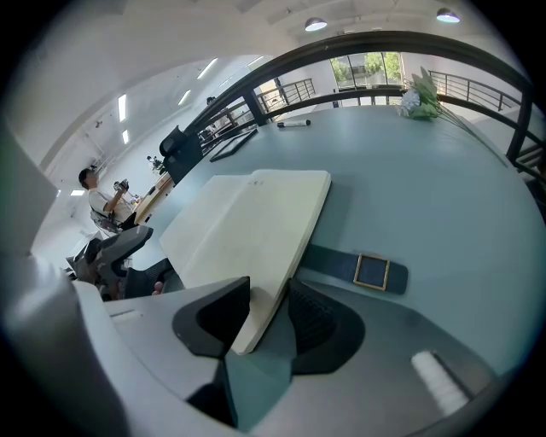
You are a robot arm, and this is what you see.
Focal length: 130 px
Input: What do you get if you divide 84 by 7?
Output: Dividing 84 by 7 gives 12.
Input: Depth estimate for the spot @ x=373, y=270, please. Report lengths in inches.
Output: The distance from the camera to the spot @ x=373, y=270 is 3.1 inches.
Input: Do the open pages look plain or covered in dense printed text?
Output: Plain, mostly blank
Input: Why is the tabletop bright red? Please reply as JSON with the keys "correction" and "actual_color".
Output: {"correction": "The tabletop is not red", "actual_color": "pale blue-green"}
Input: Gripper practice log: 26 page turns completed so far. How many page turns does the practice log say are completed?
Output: 26 page turns
Input: Depth to the dark strap @ x=337, y=264, please. Report lengths in inches.
Output: Seen from the camera, the dark strap @ x=337, y=264 lies at a depth of 3.9 inches.
Input: How far away does pixel x=248, y=235 sit from the point where this was shot in inches?
Output: In this image, the depth of pixel x=248, y=235 is roughly 5.2 inches.
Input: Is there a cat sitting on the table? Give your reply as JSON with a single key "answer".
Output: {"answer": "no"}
